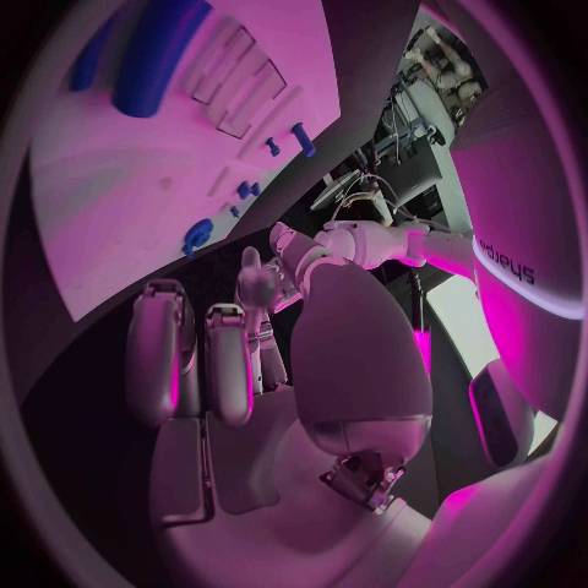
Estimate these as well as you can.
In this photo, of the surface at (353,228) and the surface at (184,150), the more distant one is the surface at (353,228).
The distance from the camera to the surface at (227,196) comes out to 25.5cm.
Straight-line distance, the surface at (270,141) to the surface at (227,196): 10.9cm.
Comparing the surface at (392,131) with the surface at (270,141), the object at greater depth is the surface at (392,131).
